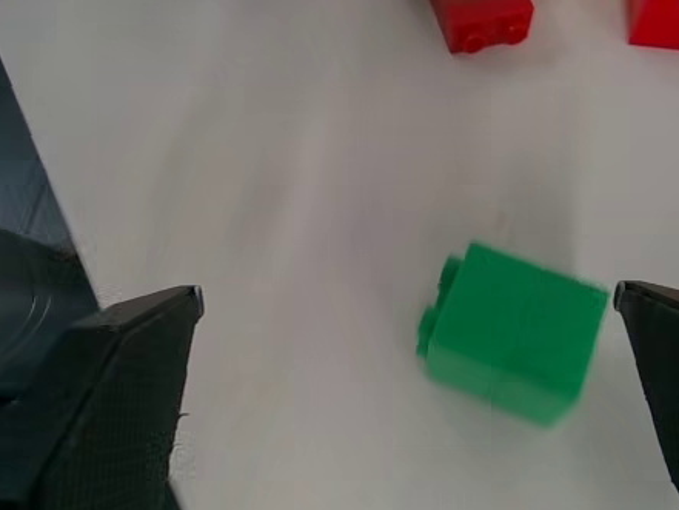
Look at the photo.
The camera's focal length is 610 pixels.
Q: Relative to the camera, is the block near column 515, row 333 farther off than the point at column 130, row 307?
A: yes
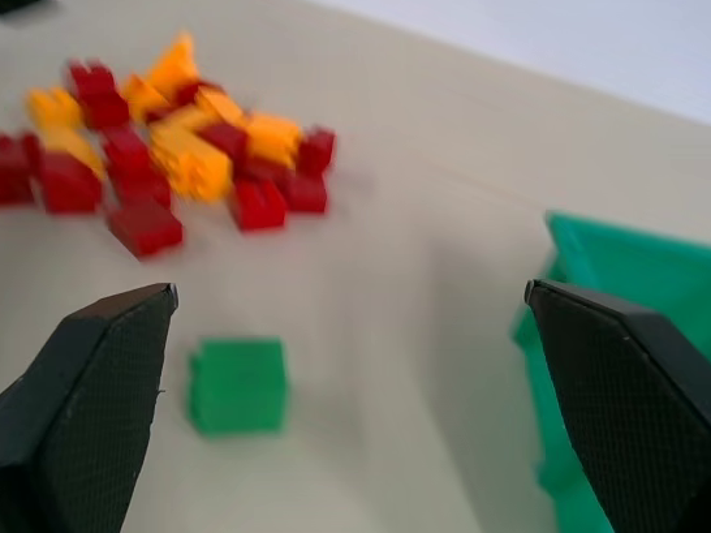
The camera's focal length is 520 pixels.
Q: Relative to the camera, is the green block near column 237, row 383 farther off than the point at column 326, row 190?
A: no
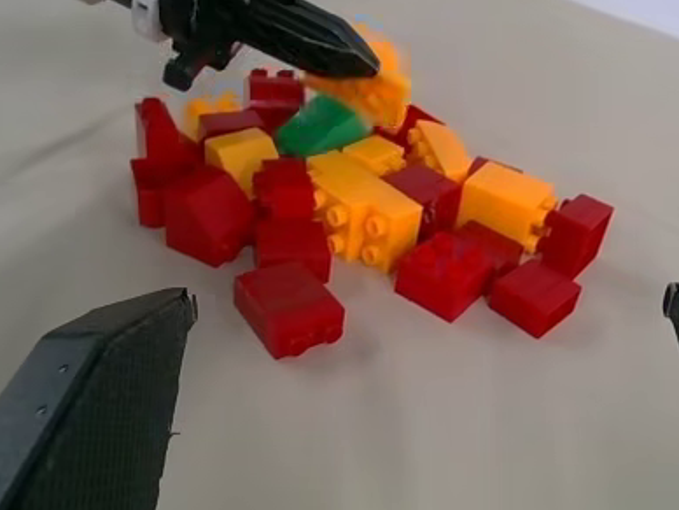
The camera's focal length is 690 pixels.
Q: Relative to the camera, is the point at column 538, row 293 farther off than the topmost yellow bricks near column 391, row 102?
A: no
